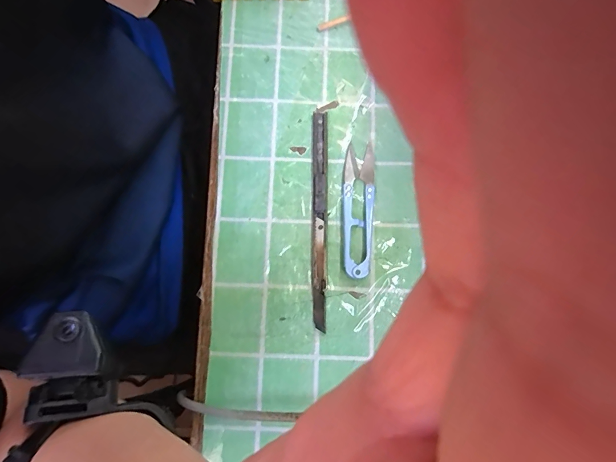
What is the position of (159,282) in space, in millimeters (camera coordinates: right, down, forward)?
(-144, 49, 387)

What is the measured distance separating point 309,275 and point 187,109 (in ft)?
0.779

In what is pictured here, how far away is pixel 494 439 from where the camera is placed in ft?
1.845

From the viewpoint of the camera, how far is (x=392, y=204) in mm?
292

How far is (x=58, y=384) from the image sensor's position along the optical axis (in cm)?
18.8

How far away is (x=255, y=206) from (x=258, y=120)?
68mm

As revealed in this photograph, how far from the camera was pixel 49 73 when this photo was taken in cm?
28.8

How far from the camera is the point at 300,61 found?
1.022 feet

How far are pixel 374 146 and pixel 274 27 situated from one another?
0.429 ft

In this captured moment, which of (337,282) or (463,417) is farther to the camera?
(463,417)

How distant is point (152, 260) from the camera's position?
38.4cm

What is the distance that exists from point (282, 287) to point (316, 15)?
22.3 cm

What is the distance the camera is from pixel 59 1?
31.2cm

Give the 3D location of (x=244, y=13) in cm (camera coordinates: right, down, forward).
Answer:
(-5.3, -18.0, 31.8)

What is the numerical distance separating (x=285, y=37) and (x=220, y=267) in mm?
193

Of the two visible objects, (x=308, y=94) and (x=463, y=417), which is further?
(x=463, y=417)

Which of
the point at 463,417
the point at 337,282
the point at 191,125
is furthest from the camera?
the point at 463,417

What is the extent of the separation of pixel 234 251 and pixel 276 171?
68 millimetres

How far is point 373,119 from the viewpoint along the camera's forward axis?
11.89 inches

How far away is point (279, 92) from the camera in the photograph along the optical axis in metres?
0.306

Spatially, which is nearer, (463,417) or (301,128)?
(301,128)

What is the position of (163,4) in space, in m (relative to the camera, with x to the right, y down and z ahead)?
(-0.171, -0.268, 0.457)

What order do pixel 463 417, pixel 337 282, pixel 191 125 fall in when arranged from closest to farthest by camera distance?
pixel 337 282 → pixel 191 125 → pixel 463 417
